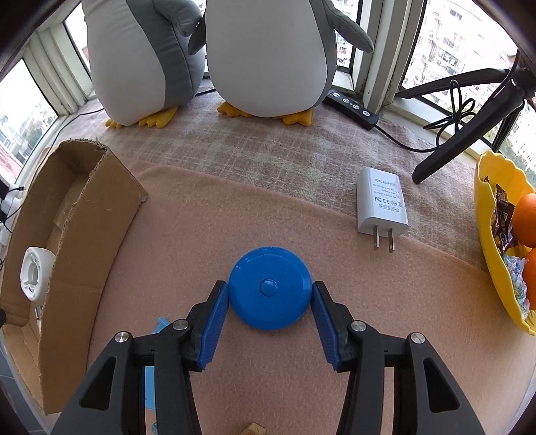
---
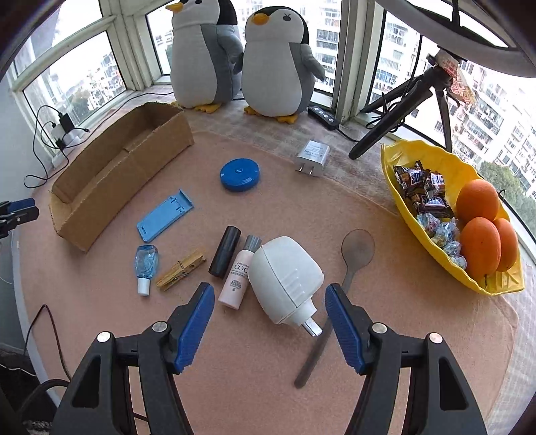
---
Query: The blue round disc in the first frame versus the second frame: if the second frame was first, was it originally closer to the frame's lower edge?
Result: No.
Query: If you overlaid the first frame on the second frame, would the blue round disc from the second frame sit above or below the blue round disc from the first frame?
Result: Above.
